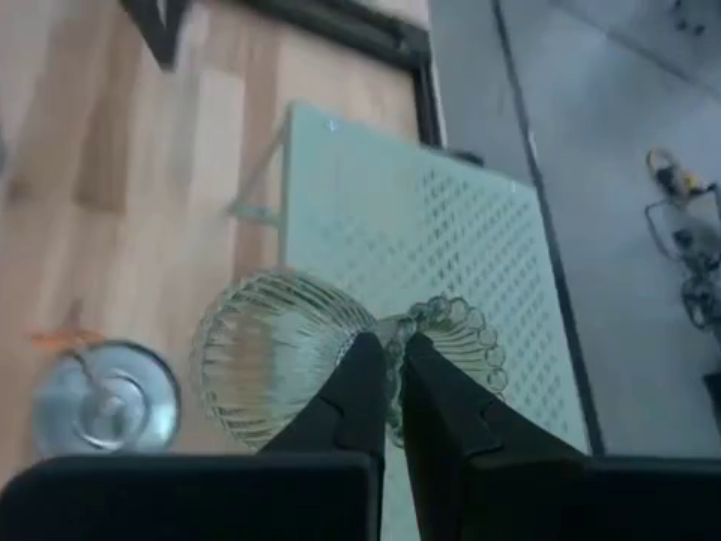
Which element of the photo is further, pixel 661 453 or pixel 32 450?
pixel 661 453

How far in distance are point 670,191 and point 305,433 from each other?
3.407 meters

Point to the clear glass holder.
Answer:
(292, 370)

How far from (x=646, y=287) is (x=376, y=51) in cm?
221.9

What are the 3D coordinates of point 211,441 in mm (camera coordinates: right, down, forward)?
(-111, 127, 361)

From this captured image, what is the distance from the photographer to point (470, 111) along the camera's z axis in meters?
2.227

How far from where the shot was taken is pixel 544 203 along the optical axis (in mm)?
2192

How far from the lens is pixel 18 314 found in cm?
32.8

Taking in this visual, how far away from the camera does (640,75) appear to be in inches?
132.08

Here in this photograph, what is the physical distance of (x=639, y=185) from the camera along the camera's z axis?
8.973 ft

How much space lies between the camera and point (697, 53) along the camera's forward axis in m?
4.050

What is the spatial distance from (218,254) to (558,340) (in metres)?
0.282

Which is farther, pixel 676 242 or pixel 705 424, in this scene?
pixel 676 242

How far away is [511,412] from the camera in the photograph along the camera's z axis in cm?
6.9

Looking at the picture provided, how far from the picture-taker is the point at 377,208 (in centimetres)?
32.7

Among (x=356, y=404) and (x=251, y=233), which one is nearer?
(x=356, y=404)

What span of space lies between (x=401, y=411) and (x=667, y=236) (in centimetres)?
306.5

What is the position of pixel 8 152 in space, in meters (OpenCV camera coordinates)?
(-0.268, -0.090, 0.363)
